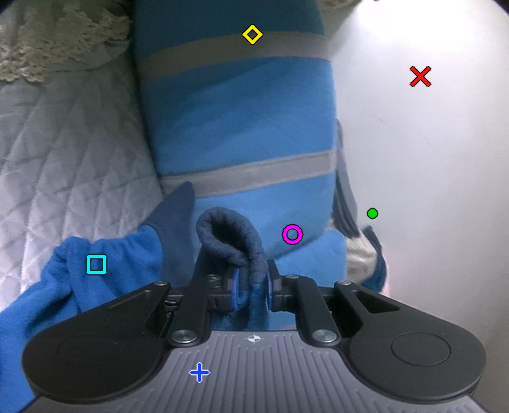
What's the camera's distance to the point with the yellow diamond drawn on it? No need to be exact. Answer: ~11 inches.
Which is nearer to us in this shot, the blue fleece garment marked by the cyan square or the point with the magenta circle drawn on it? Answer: The blue fleece garment marked by the cyan square.
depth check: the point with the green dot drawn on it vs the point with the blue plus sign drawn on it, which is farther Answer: The point with the green dot drawn on it.
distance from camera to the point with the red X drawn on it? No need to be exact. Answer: ~22 inches.
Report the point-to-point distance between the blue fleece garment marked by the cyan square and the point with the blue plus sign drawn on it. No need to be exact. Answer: ~7 inches.
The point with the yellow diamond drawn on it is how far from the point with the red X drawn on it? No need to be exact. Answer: ~27 inches.
